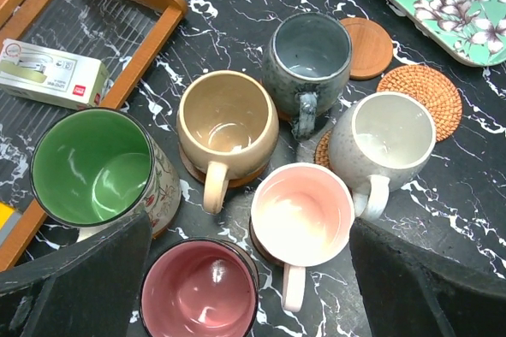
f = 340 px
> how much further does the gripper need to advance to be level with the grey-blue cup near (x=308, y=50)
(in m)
0.291 m
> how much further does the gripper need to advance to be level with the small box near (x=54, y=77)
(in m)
0.251 m
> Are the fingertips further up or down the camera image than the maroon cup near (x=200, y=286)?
up
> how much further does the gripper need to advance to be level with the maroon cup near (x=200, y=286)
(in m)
0.061 m
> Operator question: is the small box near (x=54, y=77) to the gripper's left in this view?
yes
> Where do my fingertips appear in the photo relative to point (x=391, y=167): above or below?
below
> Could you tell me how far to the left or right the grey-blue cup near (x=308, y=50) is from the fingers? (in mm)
right by 66 mm
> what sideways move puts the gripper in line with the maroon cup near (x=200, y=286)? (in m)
left by 0.053 m
